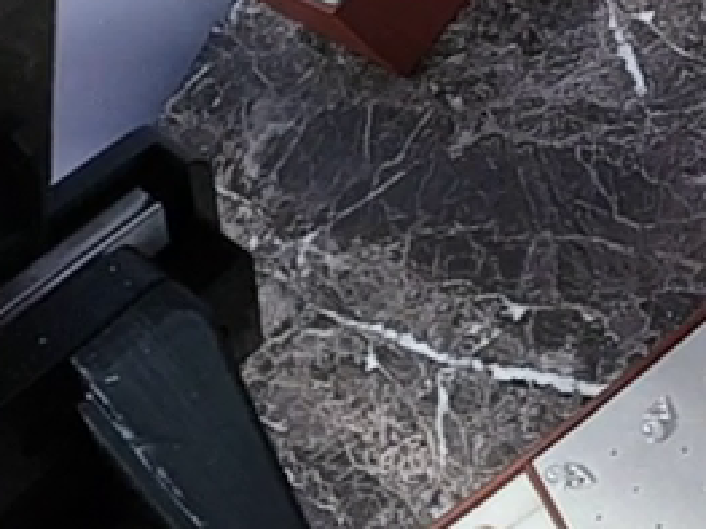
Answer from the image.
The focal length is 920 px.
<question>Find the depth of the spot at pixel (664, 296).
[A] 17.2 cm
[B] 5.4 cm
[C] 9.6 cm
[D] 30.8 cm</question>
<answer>[D] 30.8 cm</answer>
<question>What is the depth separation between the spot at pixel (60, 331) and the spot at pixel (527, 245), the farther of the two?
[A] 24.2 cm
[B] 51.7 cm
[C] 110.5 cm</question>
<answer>[A] 24.2 cm</answer>
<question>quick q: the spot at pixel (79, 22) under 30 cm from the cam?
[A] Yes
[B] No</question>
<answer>[B] No</answer>
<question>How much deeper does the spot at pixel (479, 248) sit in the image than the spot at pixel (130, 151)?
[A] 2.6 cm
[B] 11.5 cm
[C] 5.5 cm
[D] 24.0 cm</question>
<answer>[D] 24.0 cm</answer>
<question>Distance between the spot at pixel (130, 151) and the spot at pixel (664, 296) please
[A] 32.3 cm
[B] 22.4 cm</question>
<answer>[B] 22.4 cm</answer>
